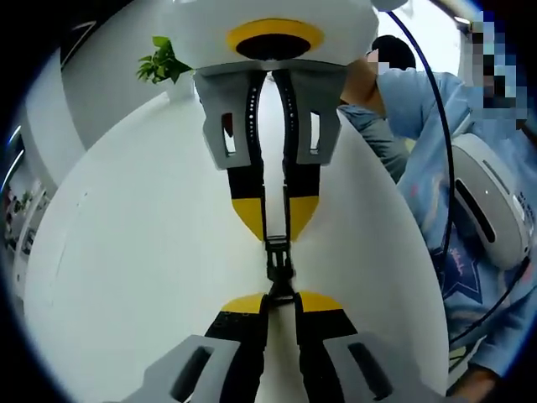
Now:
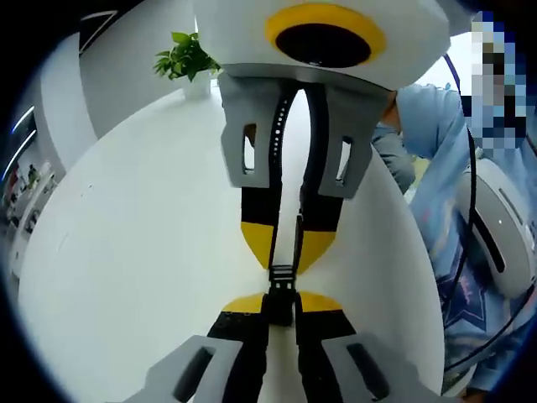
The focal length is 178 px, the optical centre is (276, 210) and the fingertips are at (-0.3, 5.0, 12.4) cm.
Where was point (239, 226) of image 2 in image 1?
[230, 203]
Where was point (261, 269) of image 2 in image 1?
[257, 242]
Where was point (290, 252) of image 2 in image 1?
[282, 222]
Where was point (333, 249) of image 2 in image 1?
[320, 215]
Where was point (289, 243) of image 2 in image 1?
[278, 214]
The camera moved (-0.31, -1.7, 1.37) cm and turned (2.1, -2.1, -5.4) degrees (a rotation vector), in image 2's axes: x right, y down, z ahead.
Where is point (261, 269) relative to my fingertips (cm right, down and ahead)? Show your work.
Same point in image 1: (257, 242)
Lens distortion: too large to triangulate
Depth ≈ 14.1 cm
Right of the camera ≈ -1.3 cm
Down from the camera ≈ 4.8 cm
From the fingertips = (right, down, depth) − fingertips = (-1.3, 4.8, 14.1) − (-0.3, 5.0, 12.4) = (-1.0, -0.2, 1.7) cm
Would closing now pinch that exact spot? no
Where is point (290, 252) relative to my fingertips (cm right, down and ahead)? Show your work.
Same point in image 1: (282, 222)
Lens distortion: small
Without the rotation = (282, 222) rotated by (-2.1, 2.1, 5.4) degrees = (287, 229)
Parallax in y = 229 − 252 = -23 px
Pixels from centre = 229 − 210 = 19 px
Depth = (focal length × move down − pixels from centre × move ahead) ÷ parallax = (178 × (-1.7) − 19 × 1.37) ÷ (-23) = (-302.6 − 26.03) ÷ (-23) = -328.63 ÷ (-23) = 14.3 cm
Right of the camera = (x − centre x) × depth ÷ focal length = (290 − 276) × 14.3 ÷ 178 = 1.1 cm
Down from the camera = (y − centre y) × depth ÷ focal length = (252 − 210) × 14.3 ÷ 178 = 3.4 cm
From the fingertips = (right, down, depth) − fingertips = (1.1, 3.4, 14.3) − (-0.3, 5.0, 12.4) = (1.4, -1.6, 1.9) cm
Would closing now pinch that exact spot? no
